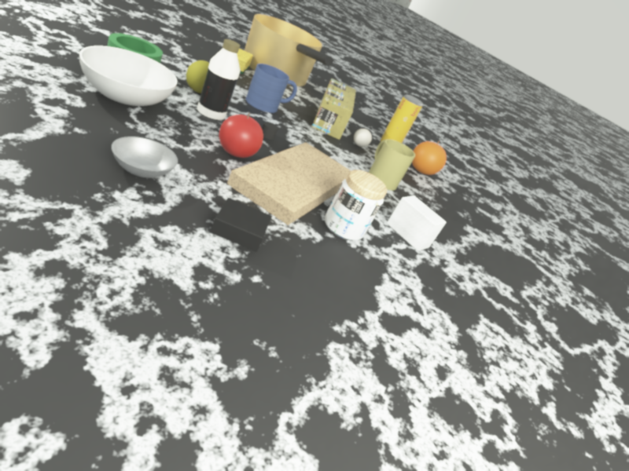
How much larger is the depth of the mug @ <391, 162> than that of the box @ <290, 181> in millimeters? 172 millimeters
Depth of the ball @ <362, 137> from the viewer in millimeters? 1097 millimeters
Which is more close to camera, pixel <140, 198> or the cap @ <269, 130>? Pixel <140, 198>
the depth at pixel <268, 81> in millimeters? 1020 millimeters
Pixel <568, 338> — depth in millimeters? 791 millimeters
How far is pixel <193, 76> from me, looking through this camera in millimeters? 948 millimeters
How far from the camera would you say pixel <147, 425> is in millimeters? 390 millimeters
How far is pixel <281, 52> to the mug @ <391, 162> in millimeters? 498 millimeters
